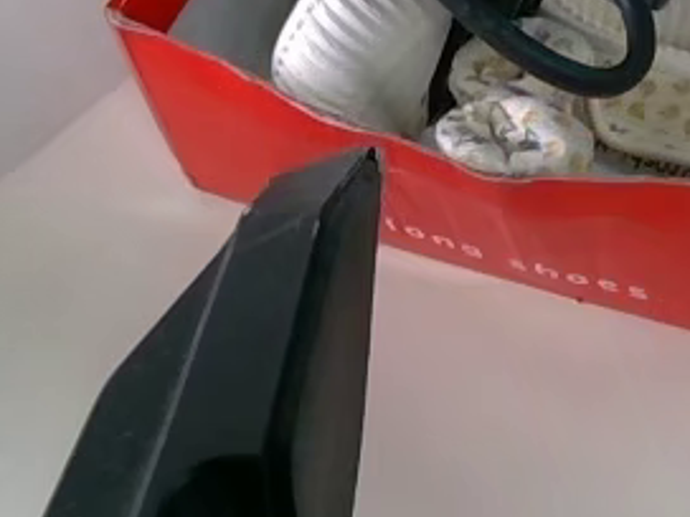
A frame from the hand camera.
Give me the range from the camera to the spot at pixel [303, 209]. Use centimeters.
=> I'd say 8.0 centimetres.
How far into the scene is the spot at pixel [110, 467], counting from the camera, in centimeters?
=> 6.7 centimetres, roughly.
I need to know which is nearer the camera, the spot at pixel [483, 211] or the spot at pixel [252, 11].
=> The spot at pixel [483, 211] is nearer.
